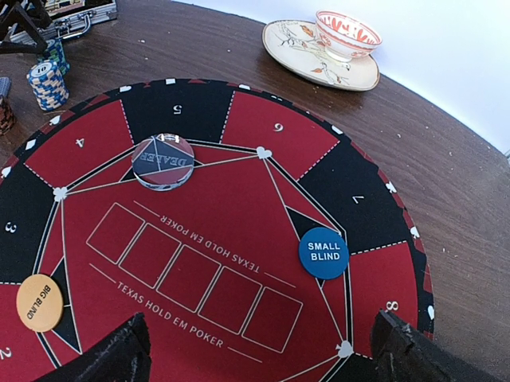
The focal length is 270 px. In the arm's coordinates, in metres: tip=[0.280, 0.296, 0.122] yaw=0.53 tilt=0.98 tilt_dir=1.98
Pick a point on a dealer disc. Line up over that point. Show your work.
Dealer disc: pixel (163, 158)
Going straight down, the gripper lands at: (238, 336)
Error right in the picture ~ -0.075 m
Error up in the picture ~ 0.151 m
Picture right, in the arm's axes = (cos(yaw), sin(yaw)) = (cos(0.53), sin(0.53)) = (0.863, 0.506)
Picture up, in the arm's axes = (-sin(yaw), cos(yaw)) = (-0.506, 0.863)
Move = error right * picture right + error up * picture up = -0.075 * (0.863, 0.506) + 0.151 * (-0.506, 0.863) = (-0.141, 0.092) m
Target = tip + move = (0.280, 0.296) + (-0.141, 0.092) = (0.139, 0.388) m
Distance to move = sqrt((-0.141)**2 + 0.092**2) = 0.168 m
Lined up before the move (within 0.02 m)? 0.168 >= 0.02, so no
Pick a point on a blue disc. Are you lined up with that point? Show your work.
Blue disc: pixel (323, 248)
Going straight down, the gripper lands at: (238, 336)
Error right in the picture ~ 0.074 m
Error up in the picture ~ 0.075 m
Picture right, in the arm's axes = (cos(yaw), sin(yaw)) = (cos(0.53), sin(0.53)) = (0.863, 0.506)
Picture up, in the arm's axes = (-sin(yaw), cos(yaw)) = (-0.506, 0.863)
Move = error right * picture right + error up * picture up = 0.074 * (0.863, 0.506) + 0.075 * (-0.506, 0.863) = (0.026, 0.102) m
Target = tip + move = (0.280, 0.296) + (0.026, 0.102) = (0.306, 0.398) m
Distance to move = sqrt(0.026**2 + 0.102**2) = 0.105 m
Lined up (within 0.02 m)? 0.105 >= 0.02, so no
